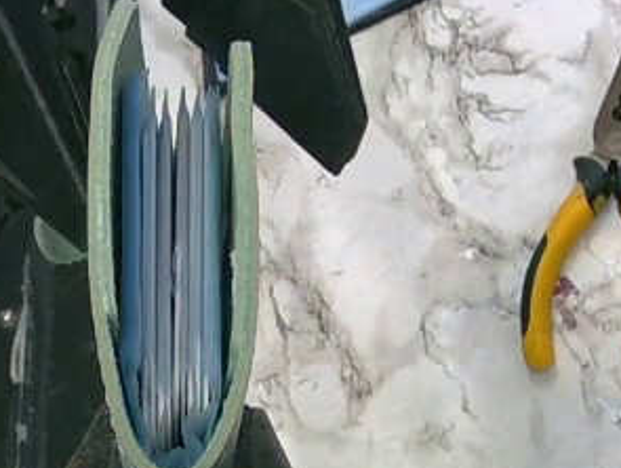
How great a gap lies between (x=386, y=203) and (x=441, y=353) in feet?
0.290

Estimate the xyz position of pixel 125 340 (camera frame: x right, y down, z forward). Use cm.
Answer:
(-2.4, 1.4, 10.5)

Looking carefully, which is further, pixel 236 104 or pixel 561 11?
pixel 561 11

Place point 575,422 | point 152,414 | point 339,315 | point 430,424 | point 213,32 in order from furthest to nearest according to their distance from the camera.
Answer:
1. point 339,315
2. point 430,424
3. point 575,422
4. point 213,32
5. point 152,414

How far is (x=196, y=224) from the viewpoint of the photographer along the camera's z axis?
11.3 centimetres

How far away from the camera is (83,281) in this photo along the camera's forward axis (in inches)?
19.26

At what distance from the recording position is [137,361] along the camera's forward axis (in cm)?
10.5

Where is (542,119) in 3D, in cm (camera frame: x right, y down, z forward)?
(10.7, -5.2, 40.4)

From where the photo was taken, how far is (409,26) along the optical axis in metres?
0.474

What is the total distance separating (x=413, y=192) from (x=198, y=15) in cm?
22.0

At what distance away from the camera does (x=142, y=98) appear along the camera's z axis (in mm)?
122

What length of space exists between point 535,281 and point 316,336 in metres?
0.106

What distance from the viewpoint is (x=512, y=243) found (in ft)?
1.239

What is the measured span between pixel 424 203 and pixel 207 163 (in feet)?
0.982

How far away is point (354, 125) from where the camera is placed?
0.188 metres

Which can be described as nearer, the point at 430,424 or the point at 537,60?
the point at 430,424

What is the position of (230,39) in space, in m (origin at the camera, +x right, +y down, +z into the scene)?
(-0.020, -0.047, 0.207)

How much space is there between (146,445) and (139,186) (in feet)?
0.117

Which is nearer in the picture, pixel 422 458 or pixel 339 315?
pixel 422 458

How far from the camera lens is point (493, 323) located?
0.361 meters

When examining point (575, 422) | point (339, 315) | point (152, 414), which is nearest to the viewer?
point (152, 414)

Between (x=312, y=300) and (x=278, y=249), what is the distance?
40mm

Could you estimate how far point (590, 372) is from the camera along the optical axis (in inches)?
13.11
